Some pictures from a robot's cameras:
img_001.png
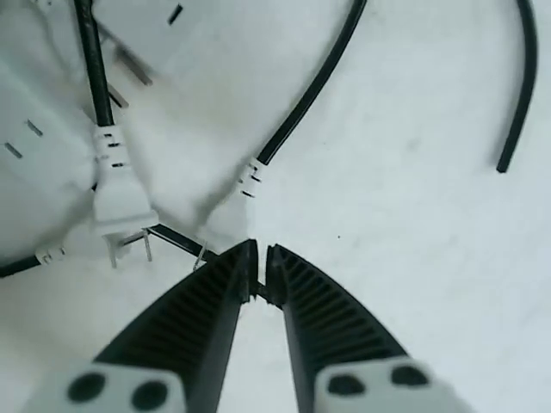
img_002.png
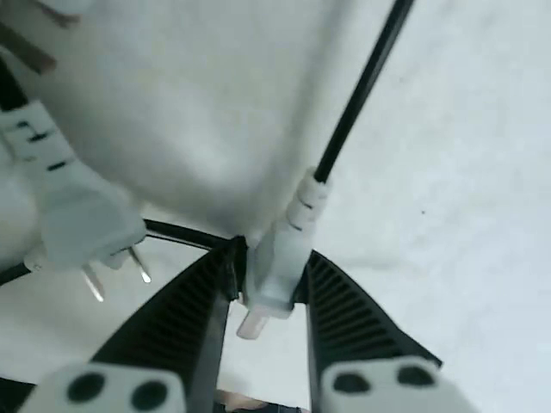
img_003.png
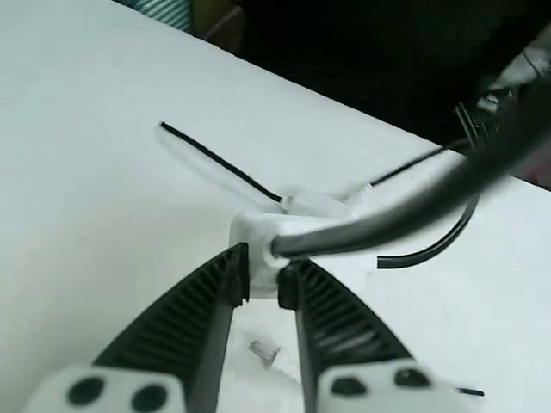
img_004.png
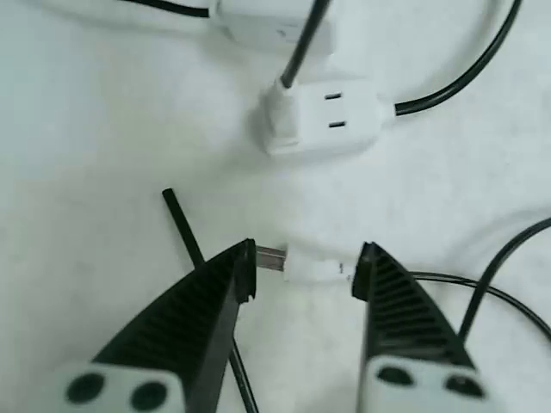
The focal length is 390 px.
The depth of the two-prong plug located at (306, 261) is 18.1 cm.
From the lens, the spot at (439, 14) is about 18.1 cm away.
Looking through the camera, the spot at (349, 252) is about 17.9 cm away.
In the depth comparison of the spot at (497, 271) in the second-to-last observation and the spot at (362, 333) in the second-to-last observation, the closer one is the spot at (362, 333) in the second-to-last observation.
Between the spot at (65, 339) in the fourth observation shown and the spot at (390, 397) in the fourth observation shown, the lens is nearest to the spot at (390, 397) in the fourth observation shown.
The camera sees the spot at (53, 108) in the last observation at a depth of 20.5 cm.
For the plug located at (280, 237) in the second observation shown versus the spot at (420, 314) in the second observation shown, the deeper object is the spot at (420, 314) in the second observation shown.
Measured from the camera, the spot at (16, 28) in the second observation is 8.9 cm away.
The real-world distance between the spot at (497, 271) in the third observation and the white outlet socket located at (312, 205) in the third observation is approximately 15.8 cm.
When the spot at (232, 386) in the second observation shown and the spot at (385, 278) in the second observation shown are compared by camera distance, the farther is the spot at (232, 386) in the second observation shown.
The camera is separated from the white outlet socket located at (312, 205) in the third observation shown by 29.7 cm.
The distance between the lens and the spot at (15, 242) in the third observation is 28.5 cm.
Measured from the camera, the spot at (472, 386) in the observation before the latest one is 26.2 cm away.
